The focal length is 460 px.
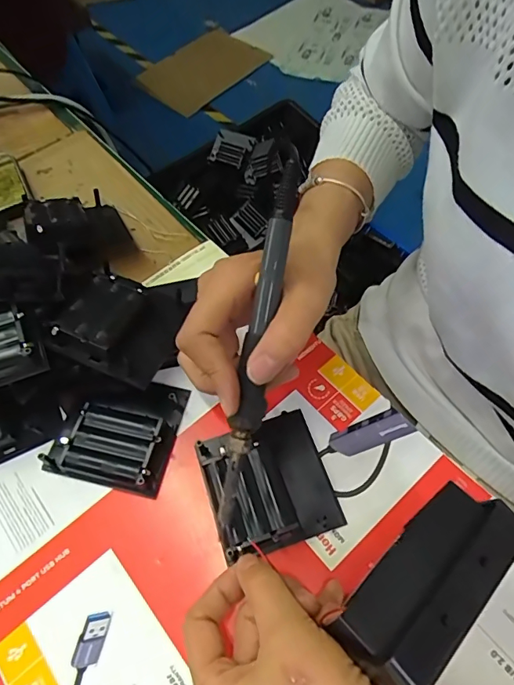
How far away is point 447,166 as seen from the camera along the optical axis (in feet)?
0.926

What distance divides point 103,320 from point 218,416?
10.4 centimetres

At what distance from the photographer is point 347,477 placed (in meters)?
0.301

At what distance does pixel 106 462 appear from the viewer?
0.964ft

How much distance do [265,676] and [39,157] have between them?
1.581ft

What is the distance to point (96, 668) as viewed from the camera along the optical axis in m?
0.256

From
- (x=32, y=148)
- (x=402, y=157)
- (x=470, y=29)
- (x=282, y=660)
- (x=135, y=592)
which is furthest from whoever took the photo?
(x=32, y=148)

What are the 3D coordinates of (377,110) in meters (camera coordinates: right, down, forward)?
(0.096, -0.185, 0.364)

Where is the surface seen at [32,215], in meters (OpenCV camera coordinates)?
(-0.176, -0.099, 0.357)

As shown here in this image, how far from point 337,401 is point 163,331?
0.437 ft

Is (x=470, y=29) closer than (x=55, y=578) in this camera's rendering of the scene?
Yes

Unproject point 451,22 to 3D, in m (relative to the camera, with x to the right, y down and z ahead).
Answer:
(0.103, -0.170, 0.242)

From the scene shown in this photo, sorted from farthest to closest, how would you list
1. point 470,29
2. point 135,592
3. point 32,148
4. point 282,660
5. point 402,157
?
point 32,148 > point 402,157 > point 135,592 > point 470,29 > point 282,660

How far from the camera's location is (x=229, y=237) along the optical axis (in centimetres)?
85.4

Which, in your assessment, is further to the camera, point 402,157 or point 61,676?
point 402,157

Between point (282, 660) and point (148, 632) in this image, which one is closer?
point (282, 660)

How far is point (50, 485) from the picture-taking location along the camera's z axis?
0.306m

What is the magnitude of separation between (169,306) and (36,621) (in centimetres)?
21.1

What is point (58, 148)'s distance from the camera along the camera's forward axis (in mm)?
470

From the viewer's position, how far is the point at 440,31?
0.809ft

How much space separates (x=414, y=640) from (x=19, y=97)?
23.10 inches

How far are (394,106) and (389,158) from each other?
1.56 inches

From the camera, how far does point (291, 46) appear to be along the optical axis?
75.52 inches
